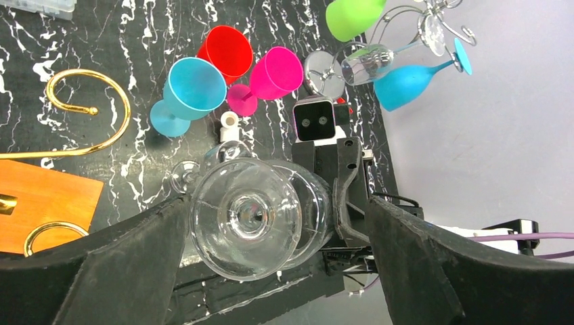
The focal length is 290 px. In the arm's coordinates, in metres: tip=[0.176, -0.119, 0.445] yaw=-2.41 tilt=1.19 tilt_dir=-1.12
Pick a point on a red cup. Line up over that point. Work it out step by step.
Red cup: at (226, 50)
Going straight down, the gripper lands at: (275, 200)
Offset right in the image ≈ 0.095 m (measured parallel to the ground, though from here the point appears left of the landing spot)
Offset up in the image ≈ 0.290 m
Image right, in the arm's axes = (cos(yaw), sin(yaw)) = (cos(-2.41), sin(-2.41)) = (-0.744, -0.668)
Image up, in the arm's axes = (-sin(yaw), cos(yaw)) = (0.668, -0.744)
Move = offset right × image right + offset up × image up = 0.095 × (-0.744, -0.668) + 0.290 × (0.668, -0.744) = (0.123, -0.279) m
New position = tip + move = (0.176, -0.119) + (0.123, -0.279) = (0.299, -0.398) m
Length of the move = √(0.123² + (-0.279)²) = 0.305 m
Lined up already (within 0.02 m)? 0.305 ≥ 0.02, so no
